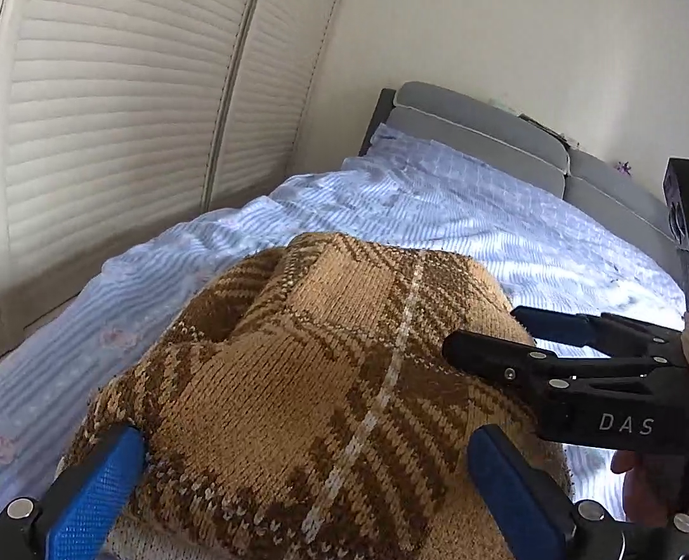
For this image, determine the depth of the folded brown-and-tan plaid knitted garment at (x=309, y=427). A rough figure will do.
Answer:
10cm
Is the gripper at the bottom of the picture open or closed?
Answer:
It is open.
Of point (x=17, y=390) and point (x=397, y=49), which lies nearer to the camera?
Answer:
point (x=17, y=390)
Give the depth of point (x=94, y=231) relative to the camera. A rough figure will do.
Answer:
84cm
Which is more close to camera, point (x=34, y=453) or point (x=311, y=242)?
Answer:
point (x=34, y=453)
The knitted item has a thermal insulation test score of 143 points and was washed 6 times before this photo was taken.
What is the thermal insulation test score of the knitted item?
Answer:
The thermal insulation test score of the knitted item is 143 points.
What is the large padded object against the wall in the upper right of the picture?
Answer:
It is the headboard of a bed.
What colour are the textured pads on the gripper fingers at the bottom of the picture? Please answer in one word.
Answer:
Blue
